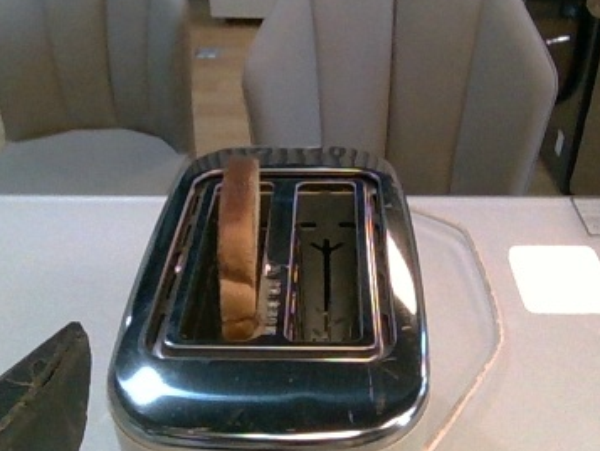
What's the camera-distance offset of the surface at x=145, y=137 beyond the surface at x=474, y=162?
0.33 meters
Is it more than 0.9 meters from the camera to the surface at x=0, y=56?
Yes
Which is farther away in this picture, the surface at x=357, y=413 or the surface at x=395, y=118?
The surface at x=395, y=118
Using depth, how far is the surface at x=145, y=137 from the surface at x=357, y=413?
1.27 meters
What's the camera depth reading for the surface at x=172, y=19?
1.29 meters
What's the camera's distance to the surface at x=172, y=12?
1.29 meters
